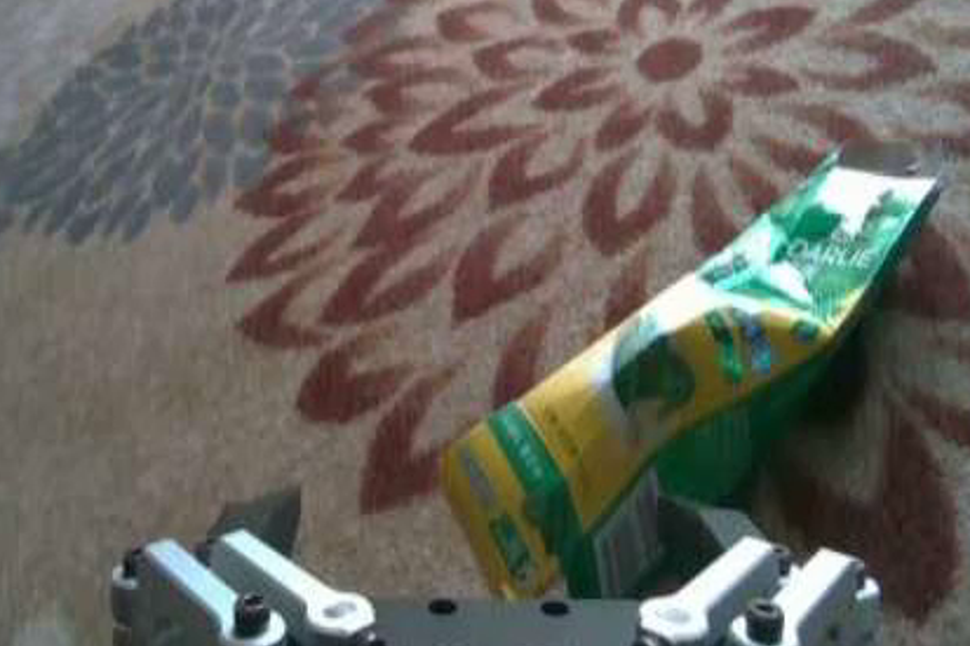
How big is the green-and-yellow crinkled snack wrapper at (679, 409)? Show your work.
Physical size ~ 19.7 cm
Edge pixels: (480, 560), (915, 232)
Size in pixels = sqrt((915 - 480)**2 + (560 - 232)**2) = 545 px
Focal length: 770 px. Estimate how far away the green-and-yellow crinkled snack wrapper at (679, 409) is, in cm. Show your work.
Distance from the camera = focal length * physical size / size in pixels = 770 * 19.7 / 545 = 27.8 cm
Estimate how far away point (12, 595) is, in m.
0.350
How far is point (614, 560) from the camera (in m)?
0.252
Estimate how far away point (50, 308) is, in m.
0.497
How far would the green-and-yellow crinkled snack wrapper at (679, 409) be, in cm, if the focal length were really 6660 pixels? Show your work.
Distance from the camera = focal length * physical size / size in pixels = 6660 * 19.7 / 545 = 240.7 cm
